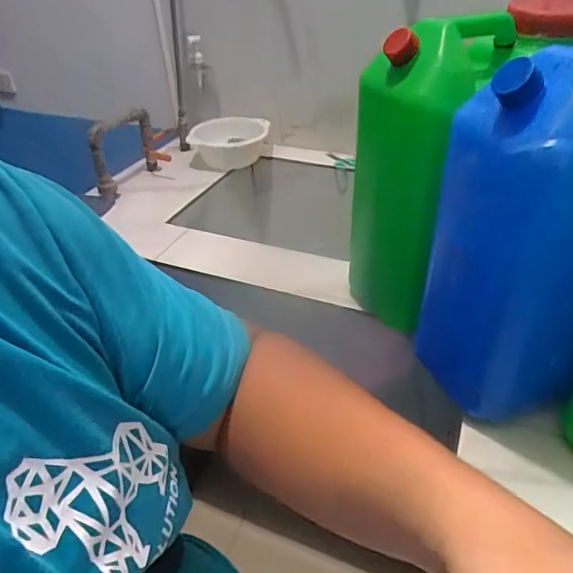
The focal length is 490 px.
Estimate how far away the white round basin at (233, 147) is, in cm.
133.0
